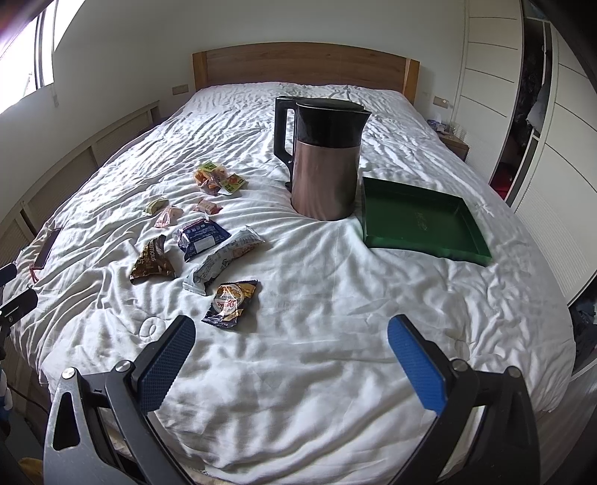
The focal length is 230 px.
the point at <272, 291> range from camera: 332 millimeters.
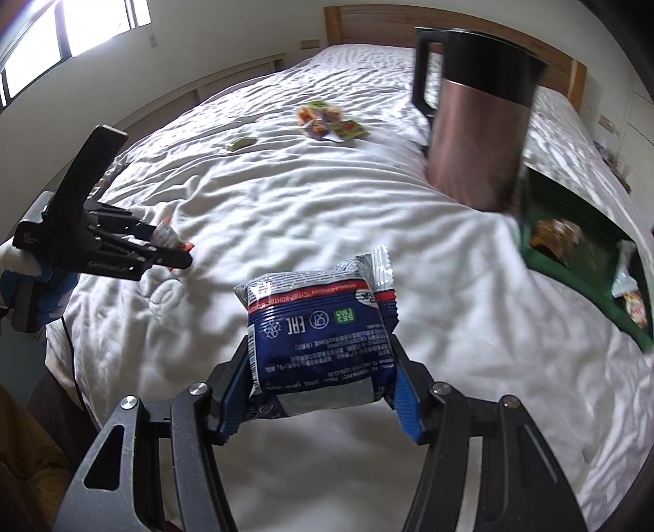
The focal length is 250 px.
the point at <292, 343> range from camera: 93 millimeters.
